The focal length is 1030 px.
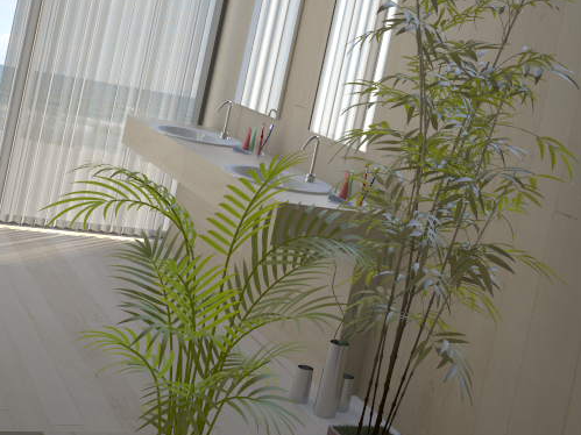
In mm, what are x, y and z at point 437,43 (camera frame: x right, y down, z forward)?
(451, -535, 3128)

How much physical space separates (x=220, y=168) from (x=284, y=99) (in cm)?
92

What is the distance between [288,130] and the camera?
5.43 meters

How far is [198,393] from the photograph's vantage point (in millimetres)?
2679

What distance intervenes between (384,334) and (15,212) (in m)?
3.63

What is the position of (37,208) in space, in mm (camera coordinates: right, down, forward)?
(-1470, -64, 6275)

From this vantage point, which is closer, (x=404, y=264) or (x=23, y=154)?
(x=404, y=264)

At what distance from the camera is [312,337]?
4595mm

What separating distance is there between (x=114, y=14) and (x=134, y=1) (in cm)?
14

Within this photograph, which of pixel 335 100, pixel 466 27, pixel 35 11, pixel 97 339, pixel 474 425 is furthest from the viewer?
pixel 35 11

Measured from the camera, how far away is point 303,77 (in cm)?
534

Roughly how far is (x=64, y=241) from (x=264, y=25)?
1706 mm

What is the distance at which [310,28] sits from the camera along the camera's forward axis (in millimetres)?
5331

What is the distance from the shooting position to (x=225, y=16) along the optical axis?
652cm

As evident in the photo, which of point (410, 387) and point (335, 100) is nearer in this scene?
point (410, 387)

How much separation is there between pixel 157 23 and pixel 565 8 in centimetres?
342

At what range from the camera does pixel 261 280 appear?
5.17 metres

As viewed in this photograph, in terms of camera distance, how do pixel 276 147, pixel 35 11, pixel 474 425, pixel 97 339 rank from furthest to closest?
pixel 35 11, pixel 276 147, pixel 97 339, pixel 474 425

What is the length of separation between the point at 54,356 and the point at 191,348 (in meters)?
1.43

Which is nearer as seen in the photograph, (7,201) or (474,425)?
(474,425)

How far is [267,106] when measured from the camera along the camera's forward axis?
5.66 meters

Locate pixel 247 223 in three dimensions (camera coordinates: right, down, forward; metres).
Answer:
(-0.11, 0.01, 2.79)

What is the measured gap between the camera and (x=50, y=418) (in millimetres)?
3672
